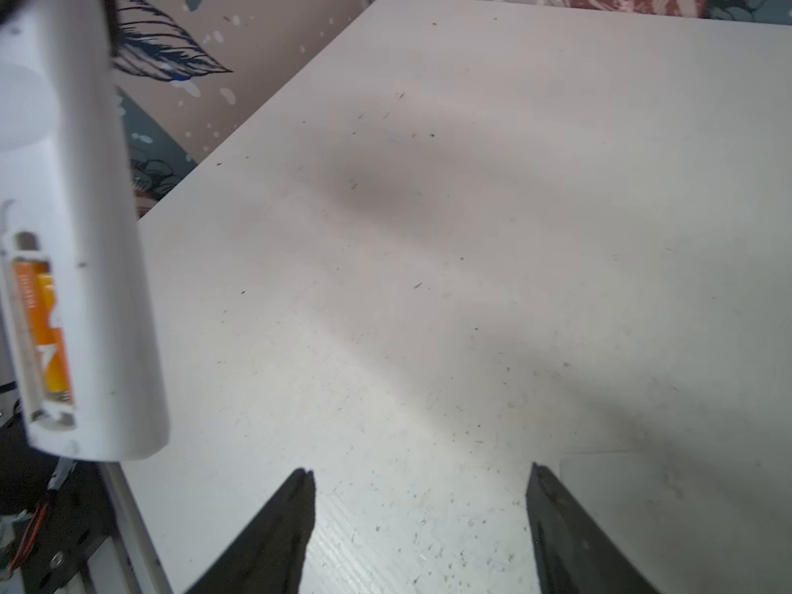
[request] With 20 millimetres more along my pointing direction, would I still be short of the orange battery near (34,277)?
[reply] yes
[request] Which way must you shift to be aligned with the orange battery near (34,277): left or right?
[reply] left
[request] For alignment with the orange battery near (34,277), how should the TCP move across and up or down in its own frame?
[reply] left by 120 millimetres, up by 44 millimetres
